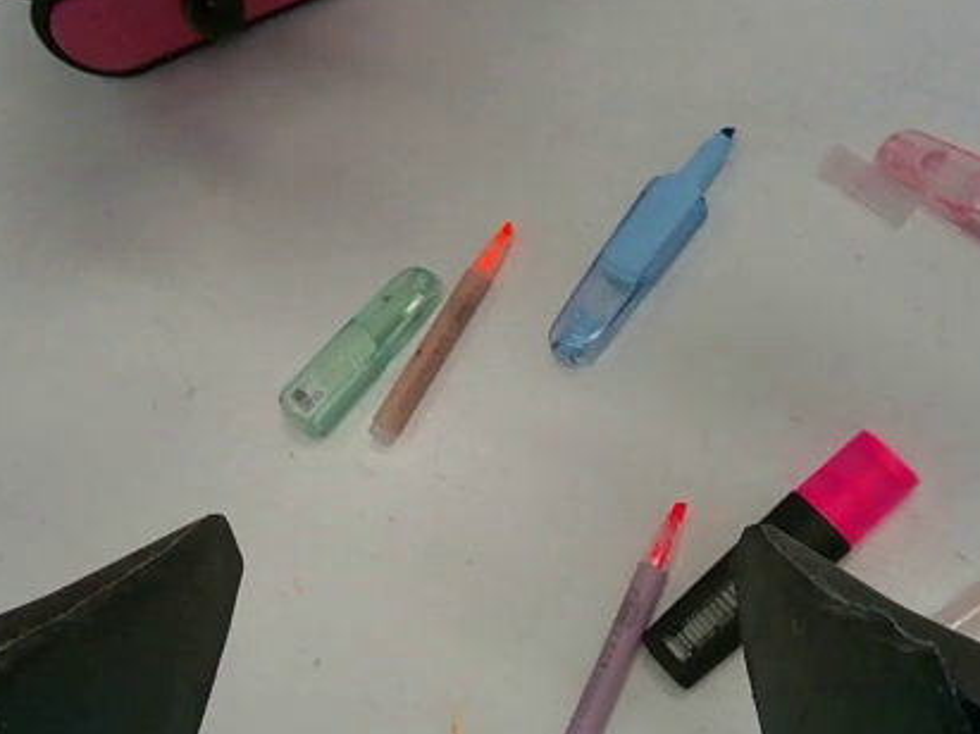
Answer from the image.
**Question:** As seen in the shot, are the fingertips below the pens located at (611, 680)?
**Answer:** No.

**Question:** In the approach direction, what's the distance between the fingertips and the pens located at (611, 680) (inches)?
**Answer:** The pens located at (611, 680): 2.3 in.

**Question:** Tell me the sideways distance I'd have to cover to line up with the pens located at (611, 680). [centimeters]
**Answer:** It comes to 3.6 cm to the right.

